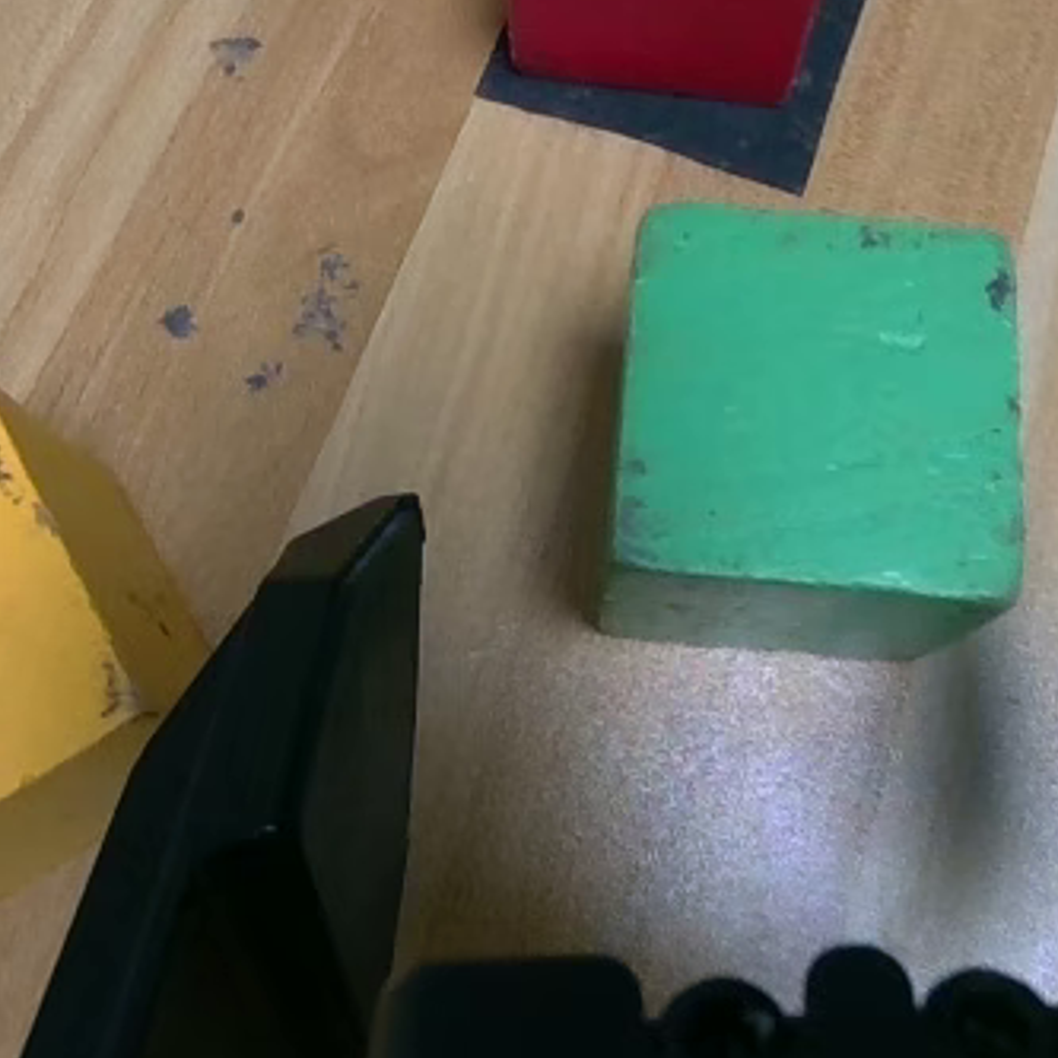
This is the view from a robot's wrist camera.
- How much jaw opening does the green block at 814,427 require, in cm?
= 4.1
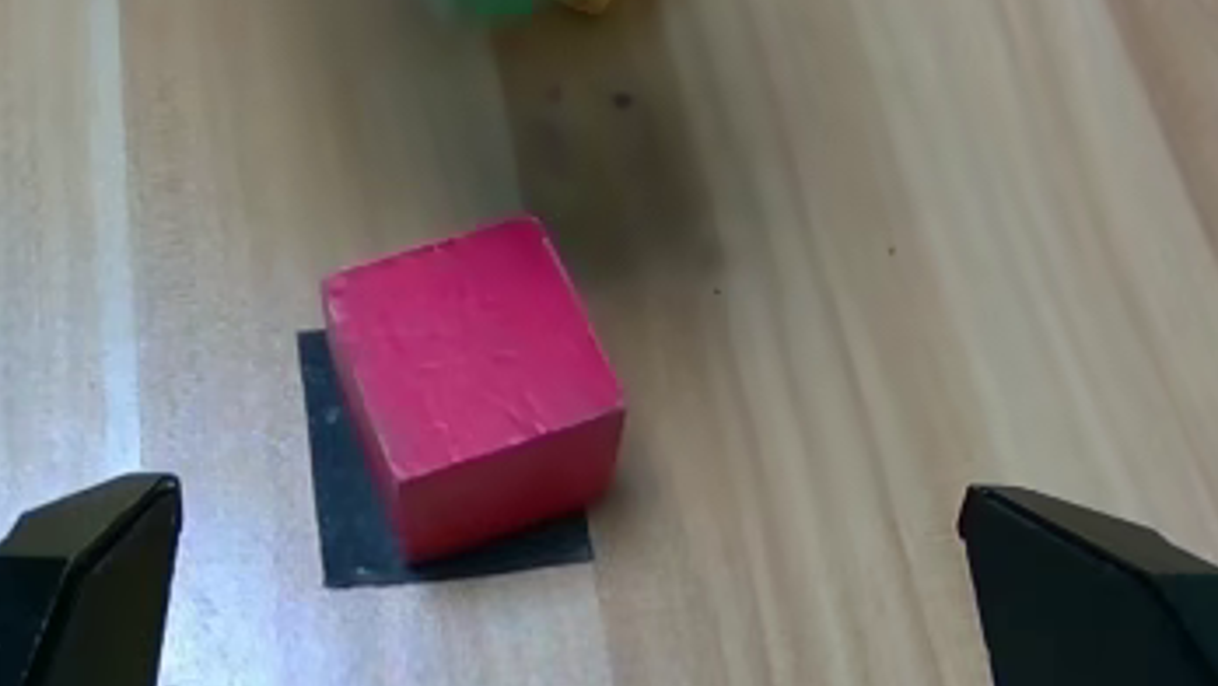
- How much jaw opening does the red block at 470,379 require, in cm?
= 4.2
